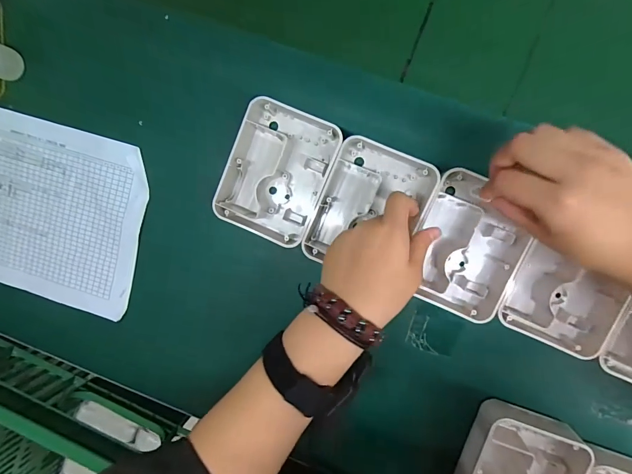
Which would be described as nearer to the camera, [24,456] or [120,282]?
[120,282]

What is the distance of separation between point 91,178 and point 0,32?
17.7 cm

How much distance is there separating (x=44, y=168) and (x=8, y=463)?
1.936ft

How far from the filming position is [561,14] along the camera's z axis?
421mm

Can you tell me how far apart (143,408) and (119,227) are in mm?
240

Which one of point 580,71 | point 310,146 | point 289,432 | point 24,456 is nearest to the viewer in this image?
point 289,432

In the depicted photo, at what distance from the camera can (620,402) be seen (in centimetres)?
37.0

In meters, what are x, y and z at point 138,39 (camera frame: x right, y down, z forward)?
(-0.202, -0.225, 0.406)

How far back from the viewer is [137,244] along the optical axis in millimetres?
416

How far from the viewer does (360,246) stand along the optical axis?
0.892 ft

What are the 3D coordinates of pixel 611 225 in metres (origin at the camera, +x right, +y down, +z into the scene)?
(0.179, -0.007, 0.216)

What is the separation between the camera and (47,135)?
40.3cm

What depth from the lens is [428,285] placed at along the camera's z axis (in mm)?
370

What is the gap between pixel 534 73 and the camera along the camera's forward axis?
1.467ft

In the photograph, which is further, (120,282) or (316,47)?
(316,47)

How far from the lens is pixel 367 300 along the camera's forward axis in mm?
262

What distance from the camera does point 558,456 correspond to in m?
0.372

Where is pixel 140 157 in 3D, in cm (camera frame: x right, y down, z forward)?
(-19.6, -8.9, 39.8)

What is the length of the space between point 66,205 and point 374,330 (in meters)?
0.383

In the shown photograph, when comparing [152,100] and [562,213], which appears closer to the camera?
[562,213]

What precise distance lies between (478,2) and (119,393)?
27.42 inches

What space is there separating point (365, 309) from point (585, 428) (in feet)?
1.016

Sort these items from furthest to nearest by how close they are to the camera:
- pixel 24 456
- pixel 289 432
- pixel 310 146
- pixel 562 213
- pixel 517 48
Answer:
pixel 24 456
pixel 517 48
pixel 310 146
pixel 289 432
pixel 562 213
